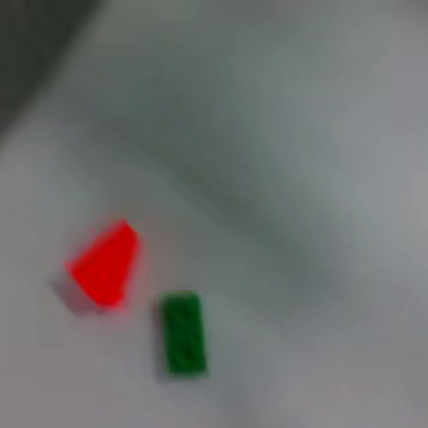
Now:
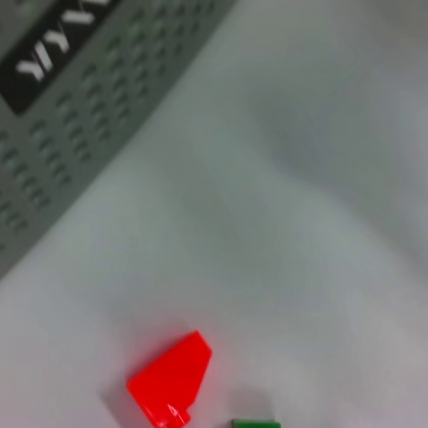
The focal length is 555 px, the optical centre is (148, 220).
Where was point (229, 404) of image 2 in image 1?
[160, 283]
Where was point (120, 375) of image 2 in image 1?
[65, 268]
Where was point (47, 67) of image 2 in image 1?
out of view
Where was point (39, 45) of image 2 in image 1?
out of view
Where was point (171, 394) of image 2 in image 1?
[105, 274]
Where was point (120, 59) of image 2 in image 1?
out of view
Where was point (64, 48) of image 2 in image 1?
out of view
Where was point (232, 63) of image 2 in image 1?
out of view
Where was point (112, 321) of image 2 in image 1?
[55, 223]
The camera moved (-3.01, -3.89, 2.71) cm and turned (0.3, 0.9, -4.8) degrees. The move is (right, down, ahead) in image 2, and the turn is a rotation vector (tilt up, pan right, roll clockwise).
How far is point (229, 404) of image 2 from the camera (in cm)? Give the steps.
Same point in image 1: (160, 283)
Lens distortion: small
Without the rotation = (160, 283) rotated by (-0.3, -0.9, 4.8) degrees = (146, 286)
Disparity in y = 286 - 404 = -118 px
Pixels from centre = 286 - 220 = 66 px
Depth = (focal length × move down - pixels from centre × move ahead) / disparity = (555 × (-3.89) - 66 × 2.71) / (-118) = (-2158.95 - 178.86) / (-118) = -2337.81 / (-118) = 19.8 cm
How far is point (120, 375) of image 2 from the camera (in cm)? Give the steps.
Same point in image 1: (65, 268)
Lens distortion: small
Without the rotation = (65, 268) rotated by (-0.3, -0.9, 4.8) degrees = (52, 264)
Disparity in y = 264 - 375 = -111 px
Pixels from centre = 264 - 220 = 44 px
Depth = (focal length × move down - pixels from centre × move ahead) / disparity = (555 × (-3.89) - 44 × 2.71) / (-111) = (-2158.95 - 119.24) / (-111) = -2278.19 / (-111) = 20.5 cm
